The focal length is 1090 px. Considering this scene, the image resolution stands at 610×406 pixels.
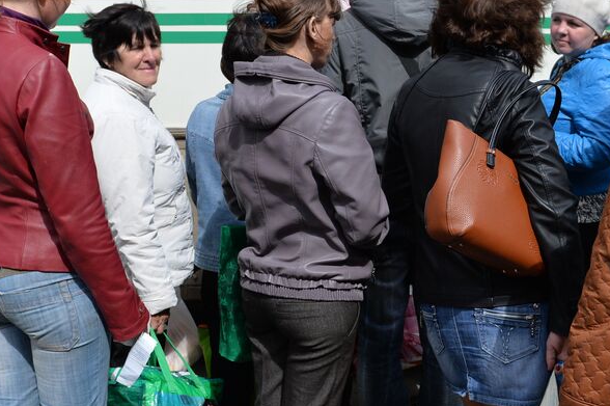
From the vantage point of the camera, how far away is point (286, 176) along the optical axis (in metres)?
3.12

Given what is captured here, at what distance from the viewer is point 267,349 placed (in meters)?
3.38

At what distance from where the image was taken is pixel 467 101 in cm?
291

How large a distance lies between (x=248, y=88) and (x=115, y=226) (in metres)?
0.67

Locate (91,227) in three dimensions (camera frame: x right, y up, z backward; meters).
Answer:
(-0.55, -0.07, -2.92)

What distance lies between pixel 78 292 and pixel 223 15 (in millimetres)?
2230

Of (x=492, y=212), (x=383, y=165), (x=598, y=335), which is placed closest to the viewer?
(x=598, y=335)

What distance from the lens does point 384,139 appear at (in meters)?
3.85

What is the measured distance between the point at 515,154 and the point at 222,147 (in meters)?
0.96

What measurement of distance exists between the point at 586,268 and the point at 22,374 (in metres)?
1.67

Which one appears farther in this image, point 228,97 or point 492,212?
point 228,97

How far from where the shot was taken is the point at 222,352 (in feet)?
12.9

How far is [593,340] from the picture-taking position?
2124mm

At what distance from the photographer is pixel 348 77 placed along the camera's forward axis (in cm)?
386

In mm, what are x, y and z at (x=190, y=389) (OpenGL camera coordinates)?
(-395, -649, -3811)

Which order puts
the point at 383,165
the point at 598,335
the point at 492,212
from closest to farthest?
1. the point at 598,335
2. the point at 492,212
3. the point at 383,165

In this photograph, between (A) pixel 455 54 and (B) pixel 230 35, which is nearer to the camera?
(A) pixel 455 54

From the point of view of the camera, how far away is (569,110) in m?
3.52

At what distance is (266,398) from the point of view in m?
3.41

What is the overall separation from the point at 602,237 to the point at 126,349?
2064 millimetres

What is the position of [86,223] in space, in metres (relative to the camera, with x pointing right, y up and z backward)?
(-0.56, -0.06, -2.90)

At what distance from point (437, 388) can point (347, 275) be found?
84 centimetres
